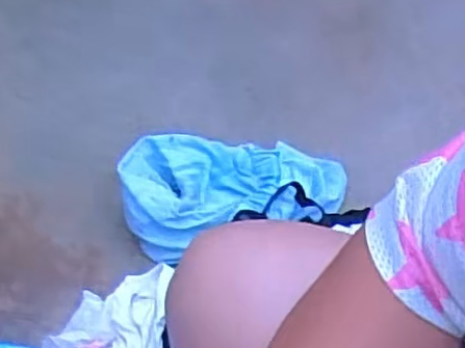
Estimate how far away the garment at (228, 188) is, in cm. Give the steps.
Opposite edges: (128, 229), (340, 163)
Real size: about 33.2 cm
Size in pixels = sqrt((340 - 128)^2 + (229 - 163)^2) = 222 px
Focal length: about 700 px
Distance = focal length * real size / size in pixels = 700 * 33.2 / 222 = 104.7 cm
